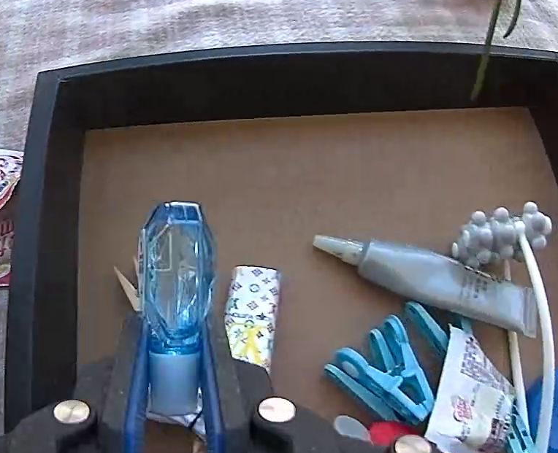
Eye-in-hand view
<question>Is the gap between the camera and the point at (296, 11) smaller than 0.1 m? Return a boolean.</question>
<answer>false</answer>
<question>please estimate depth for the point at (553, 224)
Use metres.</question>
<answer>0.240 m</answer>
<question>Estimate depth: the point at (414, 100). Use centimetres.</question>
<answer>25.0 cm</answer>
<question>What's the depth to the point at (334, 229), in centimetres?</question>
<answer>22.6 cm</answer>
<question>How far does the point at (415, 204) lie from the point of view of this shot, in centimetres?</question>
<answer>23.5 cm</answer>
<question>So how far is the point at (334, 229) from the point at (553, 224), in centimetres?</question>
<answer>14.4 cm</answer>
